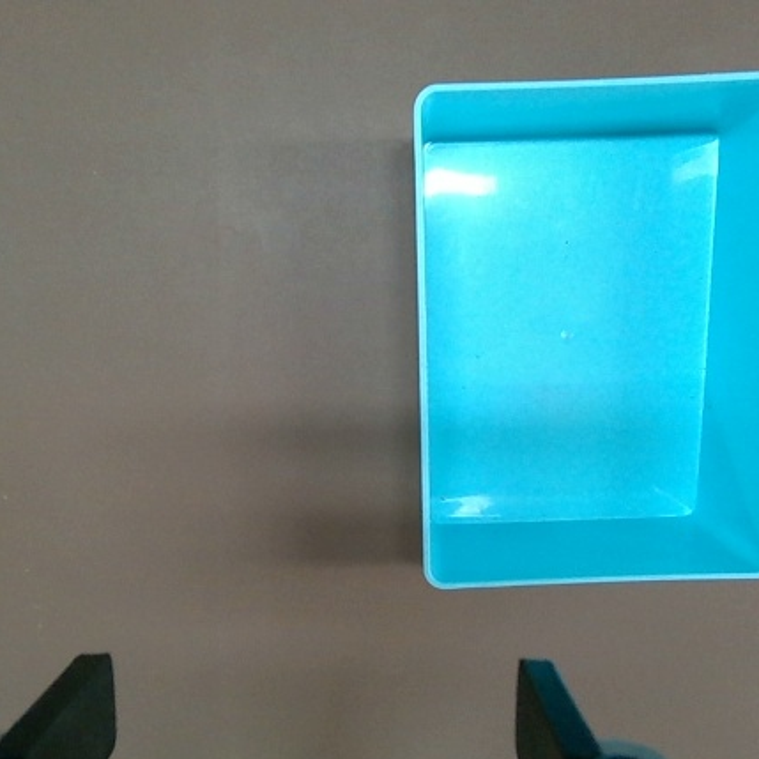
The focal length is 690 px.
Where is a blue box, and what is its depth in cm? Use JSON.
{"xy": [613, 225], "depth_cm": 51.3}
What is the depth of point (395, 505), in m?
0.558
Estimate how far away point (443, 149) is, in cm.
50.3
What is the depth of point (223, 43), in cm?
49.1
